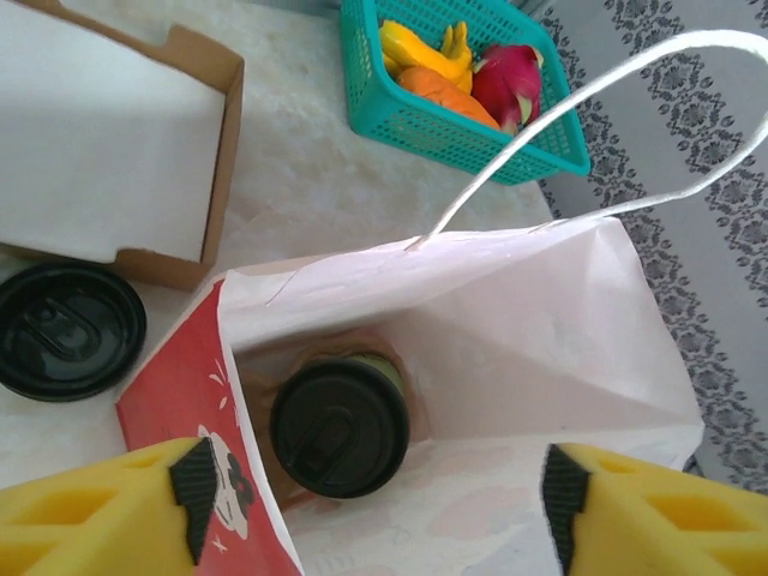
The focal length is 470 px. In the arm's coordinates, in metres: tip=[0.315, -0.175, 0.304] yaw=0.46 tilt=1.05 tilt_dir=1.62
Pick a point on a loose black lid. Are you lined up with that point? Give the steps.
Loose black lid: at (66, 330)
Where the gripper would land if lowered vertically: (275, 481)
Error right in the image ~ -0.063 m
Error up in the image ~ 0.101 m
Image right, in the arm's axes = (cos(yaw), sin(yaw)) = (cos(0.46), sin(0.46)) = (0.896, 0.444)
Image up, in the arm's axes = (-sin(yaw), cos(yaw)) = (-0.444, 0.896)
Move = error right * image right + error up * image up = -0.063 * (0.896, 0.444) + 0.101 * (-0.444, 0.896) = (-0.101, 0.063) m
Target = tip + move = (0.315, -0.175) + (-0.101, 0.063) = (0.214, -0.112) m
Length of the move = sqrt((-0.101)**2 + 0.063**2) = 0.119 m
Lined up (within 0.02 m)? 0.119 >= 0.02, so no
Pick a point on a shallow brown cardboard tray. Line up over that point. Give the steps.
Shallow brown cardboard tray: at (108, 145)
Where the gripper would land if lowered vertically: (275, 481)
Error right in the image ~ -0.075 m
Error up in the image ~ 0.255 m
Image right, in the arm's axes = (cos(yaw), sin(yaw)) = (cos(0.46), sin(0.46)) = (0.896, 0.444)
Image up, in the arm's axes = (-sin(yaw), cos(yaw)) = (-0.444, 0.896)
Move = error right * image right + error up * image up = -0.075 * (0.896, 0.444) + 0.255 * (-0.444, 0.896) = (-0.180, 0.195) m
Target = tip + move = (0.315, -0.175) + (-0.180, 0.195) = (0.135, 0.020) m
Length of the move = sqrt((-0.180)**2 + 0.195**2) = 0.265 m
Lined up to begin with (within 0.02 m)? 0.265 >= 0.02, so no
